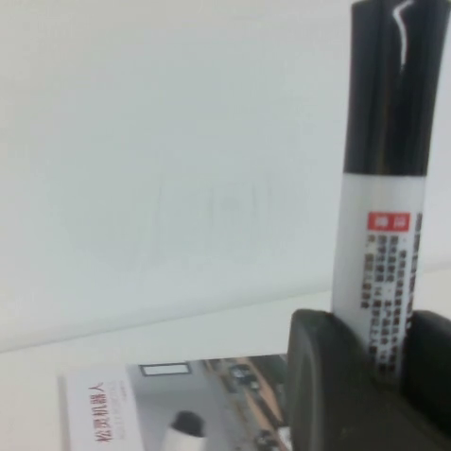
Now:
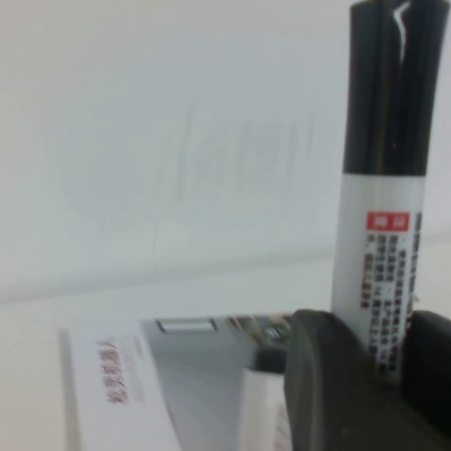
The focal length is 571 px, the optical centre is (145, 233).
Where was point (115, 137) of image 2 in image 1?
[97, 214]
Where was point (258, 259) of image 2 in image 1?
[231, 303]
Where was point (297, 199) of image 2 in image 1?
[261, 251]
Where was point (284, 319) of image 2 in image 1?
[248, 359]
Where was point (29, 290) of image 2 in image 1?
[33, 341]
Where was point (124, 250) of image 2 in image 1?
[111, 303]
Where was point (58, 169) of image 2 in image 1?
[50, 243]
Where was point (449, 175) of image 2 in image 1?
hidden
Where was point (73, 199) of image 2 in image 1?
[65, 266]
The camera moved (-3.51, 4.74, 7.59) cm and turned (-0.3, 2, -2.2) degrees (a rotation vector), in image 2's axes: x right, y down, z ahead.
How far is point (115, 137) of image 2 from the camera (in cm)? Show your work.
Same point in image 1: (97, 214)
Lens distortion: small
With the camera's turn undone = (97, 214) rotated by (0.3, -2, 2.2) degrees = (78, 209)
Parallax in y = 209 - 137 = 72 px
Pixels from centre = 209 - 233 = -24 px
Depth = (focal length × move down - pixels from centre × move ahead) / parallax = (571 × 4.74 - (-24) × 7.59) / 72 = (2706.54 - (-182.16)) / 72 = 2888.7 / 72 = 40.1 cm
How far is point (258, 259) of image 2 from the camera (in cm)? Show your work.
Same point in image 1: (231, 303)
Lens distortion: small
With the camera's turn undone = (231, 303) rotated by (0.3, -2, 2.2) degrees = (208, 303)
Parallax in x = 208 - 258 = -50 px
Pixels from centre = 208 - 145 = 63 px
Depth = (focal length × move right - pixels from centre × move ahead) / parallax = (571 × (-3.51) - 63 × 7.59) / (-50) = (-2004.21 - 478.17) / (-50) = -2482.38 / (-50) = 49.6 cm
